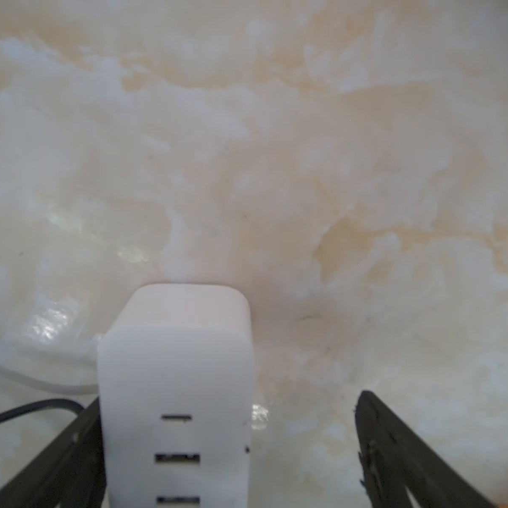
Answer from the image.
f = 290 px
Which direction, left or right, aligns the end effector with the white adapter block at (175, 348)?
Left
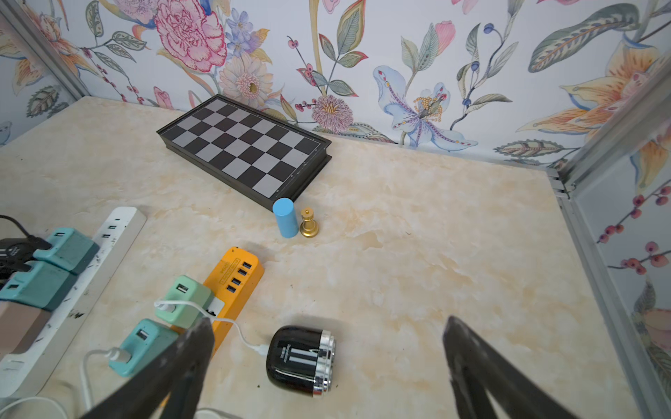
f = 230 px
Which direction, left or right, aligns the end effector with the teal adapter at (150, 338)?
Left
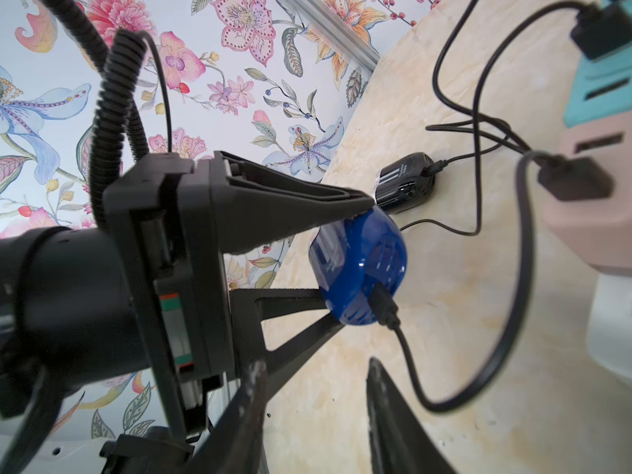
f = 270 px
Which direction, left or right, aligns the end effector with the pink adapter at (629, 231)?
Right
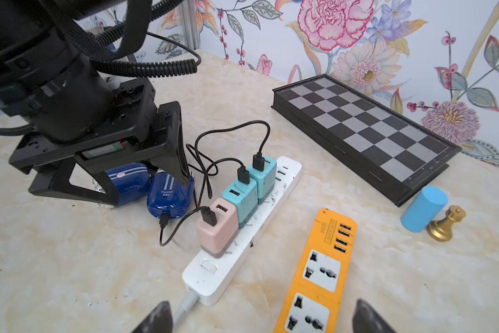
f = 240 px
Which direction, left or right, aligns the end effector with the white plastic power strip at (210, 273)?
Left
